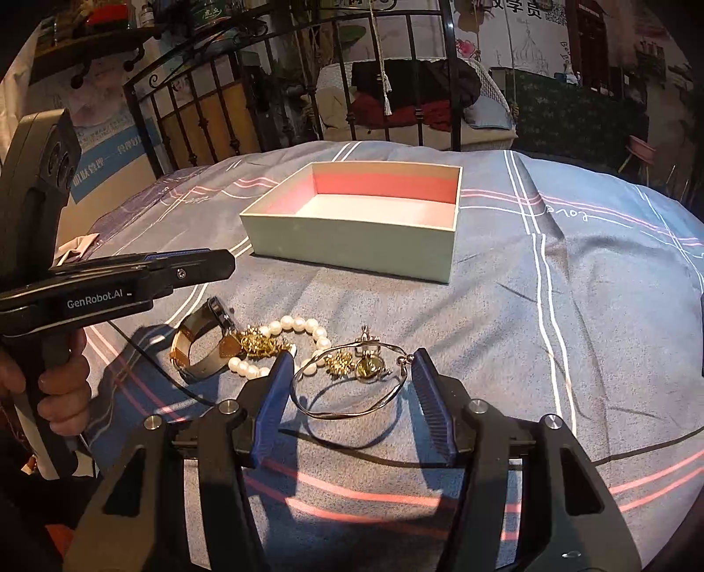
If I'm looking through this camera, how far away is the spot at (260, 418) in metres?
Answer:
Approx. 0.069 m
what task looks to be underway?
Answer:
Picking up jewelry, probably to box it
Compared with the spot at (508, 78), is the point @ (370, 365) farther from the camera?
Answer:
No
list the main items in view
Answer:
A metal bangle, a pearl bracelet, a watch, gold-colored charms, an open box, grippers and a bed with a blue cover.
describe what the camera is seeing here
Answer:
A gripper holds a thin metal bangle over a blue bedspread with other jewelry and an open box on it, while a second handheld gripper reaches in from the left.
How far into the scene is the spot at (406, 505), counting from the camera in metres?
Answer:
Approx. 0.086 m
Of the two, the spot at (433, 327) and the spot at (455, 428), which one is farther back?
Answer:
The spot at (433, 327)
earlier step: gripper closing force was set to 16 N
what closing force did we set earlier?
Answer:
16 N
